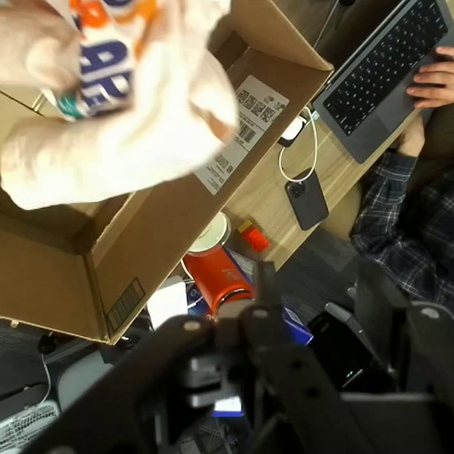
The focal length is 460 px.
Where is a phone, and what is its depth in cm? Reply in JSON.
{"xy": [305, 194], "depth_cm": 100.1}
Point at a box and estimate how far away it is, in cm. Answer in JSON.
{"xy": [58, 268], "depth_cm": 68.2}
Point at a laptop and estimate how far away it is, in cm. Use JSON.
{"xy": [364, 103], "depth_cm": 93.0}
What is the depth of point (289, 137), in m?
0.889
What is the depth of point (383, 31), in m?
0.849
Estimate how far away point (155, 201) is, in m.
0.678
